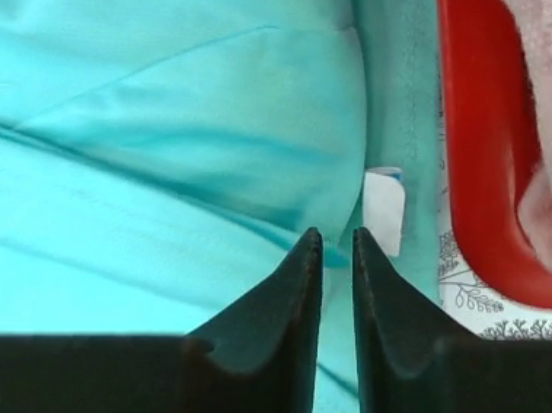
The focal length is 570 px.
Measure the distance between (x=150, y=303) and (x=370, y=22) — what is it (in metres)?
0.123

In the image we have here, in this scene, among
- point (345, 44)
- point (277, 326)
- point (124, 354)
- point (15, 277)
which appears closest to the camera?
point (124, 354)

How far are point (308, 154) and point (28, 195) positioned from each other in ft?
0.321

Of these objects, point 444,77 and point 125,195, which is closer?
point 444,77

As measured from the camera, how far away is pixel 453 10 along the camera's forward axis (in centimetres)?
9.1

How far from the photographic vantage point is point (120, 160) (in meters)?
0.198

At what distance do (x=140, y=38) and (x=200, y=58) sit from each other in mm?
20

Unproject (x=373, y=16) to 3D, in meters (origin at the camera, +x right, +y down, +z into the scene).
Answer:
(0.030, -0.058, 0.170)

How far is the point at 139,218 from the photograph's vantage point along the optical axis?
201 millimetres

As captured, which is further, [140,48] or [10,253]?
[10,253]

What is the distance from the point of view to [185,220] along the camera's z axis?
0.197 m

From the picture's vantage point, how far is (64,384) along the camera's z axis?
35mm

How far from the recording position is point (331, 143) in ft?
0.593

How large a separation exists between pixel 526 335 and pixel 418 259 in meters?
0.050

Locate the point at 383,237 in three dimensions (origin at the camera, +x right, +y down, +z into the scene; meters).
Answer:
(0.036, 0.010, 0.188)

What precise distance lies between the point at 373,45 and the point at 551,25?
0.104 metres

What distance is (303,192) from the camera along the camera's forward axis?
18.7 cm

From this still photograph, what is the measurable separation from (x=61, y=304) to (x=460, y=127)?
170 mm

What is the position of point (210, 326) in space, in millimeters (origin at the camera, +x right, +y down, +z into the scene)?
(-10, 18, 89)

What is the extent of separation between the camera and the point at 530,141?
9.6 centimetres

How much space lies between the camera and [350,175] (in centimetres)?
18.2

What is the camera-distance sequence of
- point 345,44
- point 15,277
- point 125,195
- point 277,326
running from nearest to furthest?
point 277,326 → point 345,44 → point 125,195 → point 15,277

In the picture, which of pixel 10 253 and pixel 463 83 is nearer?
pixel 463 83
